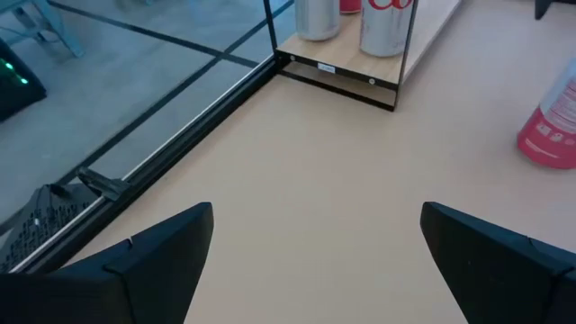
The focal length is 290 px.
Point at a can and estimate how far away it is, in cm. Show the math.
Position in the image: (387, 13)
Edge pixels: (362, 26), (408, 29)
Span in pixels = √((408 - 362)² + (29 - 26)²) = 46 px
True span ≈ 5.7 cm
Depth = focal length · true span / span in pixels = 290 · 5.7 / 46 = 35.9 cm
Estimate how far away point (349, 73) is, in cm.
39.9
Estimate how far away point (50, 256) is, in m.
0.316
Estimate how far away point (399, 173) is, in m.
0.343
